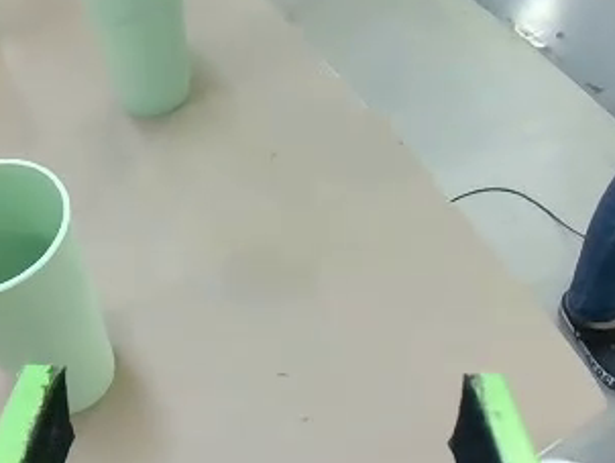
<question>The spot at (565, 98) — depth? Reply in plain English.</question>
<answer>Looking through the camera, the spot at (565, 98) is about 2008 mm away.</answer>
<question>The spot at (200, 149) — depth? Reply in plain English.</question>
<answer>Looking through the camera, the spot at (200, 149) is about 602 mm away.</answer>
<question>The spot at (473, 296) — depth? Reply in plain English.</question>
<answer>Looking through the camera, the spot at (473, 296) is about 515 mm away.</answer>
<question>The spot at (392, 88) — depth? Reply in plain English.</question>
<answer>Looking through the camera, the spot at (392, 88) is about 2035 mm away.</answer>
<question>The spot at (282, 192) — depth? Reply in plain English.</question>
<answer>Looking through the camera, the spot at (282, 192) is about 573 mm away.</answer>
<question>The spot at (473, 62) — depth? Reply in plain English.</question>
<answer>Looking through the camera, the spot at (473, 62) is about 2115 mm away.</answer>
